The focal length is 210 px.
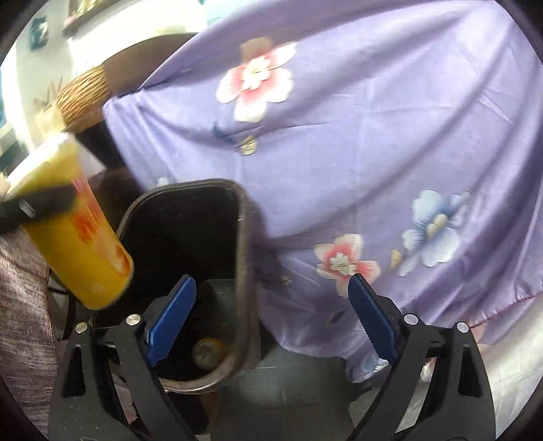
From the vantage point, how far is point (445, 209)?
7.78 inches

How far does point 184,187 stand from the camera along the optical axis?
0.324 meters

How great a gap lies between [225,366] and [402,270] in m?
0.231

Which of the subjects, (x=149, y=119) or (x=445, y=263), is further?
(x=149, y=119)

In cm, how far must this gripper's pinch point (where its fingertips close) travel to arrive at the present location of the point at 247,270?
9.2

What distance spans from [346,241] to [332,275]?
0.102 metres

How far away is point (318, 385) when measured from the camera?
1.372 ft

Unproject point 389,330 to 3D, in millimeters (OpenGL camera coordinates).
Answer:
(45, -43, -63)

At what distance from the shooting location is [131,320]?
0.210 feet

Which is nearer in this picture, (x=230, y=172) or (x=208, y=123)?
(x=208, y=123)

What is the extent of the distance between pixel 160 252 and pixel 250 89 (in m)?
0.336

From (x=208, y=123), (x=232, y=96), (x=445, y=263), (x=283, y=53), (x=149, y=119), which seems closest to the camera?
(x=445, y=263)

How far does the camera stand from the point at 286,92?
0.824 feet

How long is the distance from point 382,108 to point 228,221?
295mm

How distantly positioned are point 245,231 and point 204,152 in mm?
224

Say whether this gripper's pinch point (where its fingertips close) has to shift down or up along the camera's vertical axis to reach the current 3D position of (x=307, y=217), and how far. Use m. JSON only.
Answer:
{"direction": "up", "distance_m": 0.039}

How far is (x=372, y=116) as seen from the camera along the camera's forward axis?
20.4 cm

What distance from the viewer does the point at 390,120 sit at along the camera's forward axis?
0.187m

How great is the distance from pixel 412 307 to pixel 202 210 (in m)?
0.371

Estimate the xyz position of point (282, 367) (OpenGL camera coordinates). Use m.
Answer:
(0.027, -0.409, -0.470)

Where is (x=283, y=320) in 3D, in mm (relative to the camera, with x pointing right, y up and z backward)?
(29, -268, -510)

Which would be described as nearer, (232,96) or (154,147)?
(232,96)

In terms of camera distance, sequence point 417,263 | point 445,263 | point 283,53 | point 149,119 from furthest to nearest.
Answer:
point 149,119 > point 283,53 > point 417,263 > point 445,263

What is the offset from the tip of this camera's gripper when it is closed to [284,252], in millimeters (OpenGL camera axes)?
(25, -38, -340)

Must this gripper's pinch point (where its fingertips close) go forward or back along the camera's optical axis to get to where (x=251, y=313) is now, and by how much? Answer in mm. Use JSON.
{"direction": "forward", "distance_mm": 58}

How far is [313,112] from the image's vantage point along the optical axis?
259mm

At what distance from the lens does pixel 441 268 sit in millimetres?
170
